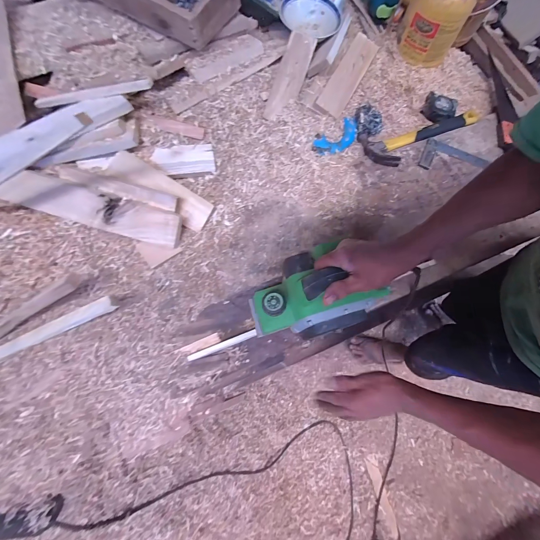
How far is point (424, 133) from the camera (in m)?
0.681
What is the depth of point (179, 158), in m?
0.618
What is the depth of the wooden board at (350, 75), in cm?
73.2
